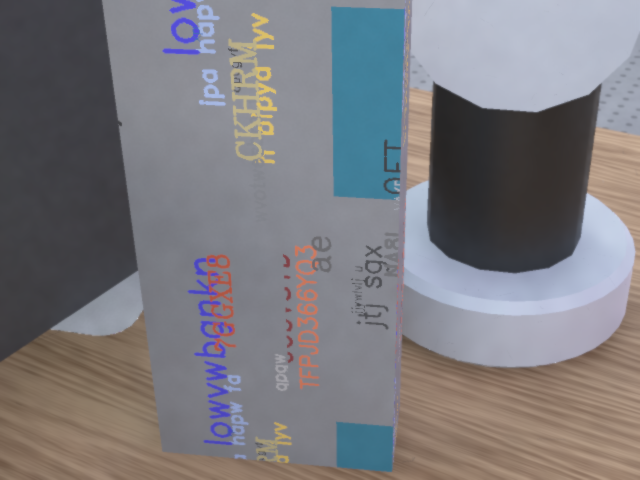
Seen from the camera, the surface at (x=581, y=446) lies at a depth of 42 cm.
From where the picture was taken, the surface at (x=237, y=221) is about 35 cm away.
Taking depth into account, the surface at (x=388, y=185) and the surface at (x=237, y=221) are 5 cm apart.
